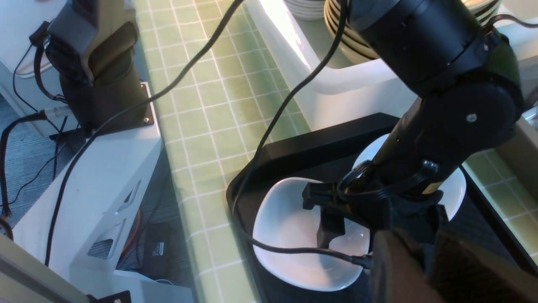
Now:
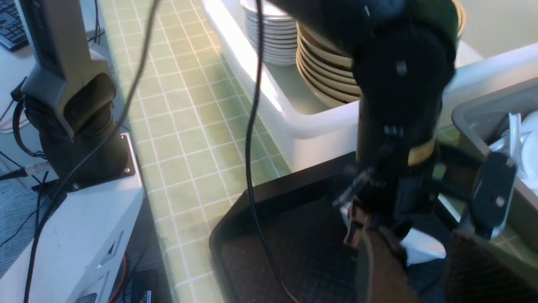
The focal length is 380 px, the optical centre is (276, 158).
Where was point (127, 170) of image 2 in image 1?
[146, 119]
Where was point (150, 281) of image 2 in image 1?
[163, 234]
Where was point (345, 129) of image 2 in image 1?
[372, 87]
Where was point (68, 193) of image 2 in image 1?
[87, 139]
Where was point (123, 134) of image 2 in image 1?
[143, 83]
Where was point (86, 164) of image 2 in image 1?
[105, 110]
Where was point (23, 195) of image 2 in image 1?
[41, 144]
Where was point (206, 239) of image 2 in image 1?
[222, 192]
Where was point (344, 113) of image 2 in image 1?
[373, 69]
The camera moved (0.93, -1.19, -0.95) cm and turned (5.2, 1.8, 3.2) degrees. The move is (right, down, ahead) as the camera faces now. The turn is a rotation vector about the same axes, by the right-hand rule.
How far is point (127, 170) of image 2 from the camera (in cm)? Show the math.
Same point in image 1: (146, 119)
Lens distortion: small
With the camera's turn undone = (146, 119) rotated by (-5.2, -1.8, -3.2) degrees = (132, 161)
Shift in y = 161 - 170 = -9 px, too small to triangulate
Depth by eye ~ 55.6 cm
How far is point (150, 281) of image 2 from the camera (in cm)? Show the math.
Same point in image 1: (163, 234)
Lens distortion: small
With the camera's turn undone = (163, 234) rotated by (-5.2, -1.8, -3.2) degrees = (153, 278)
Shift in x = 153 - 150 = 3 px, too small to triangulate
Depth by eye ~ 116.9 cm
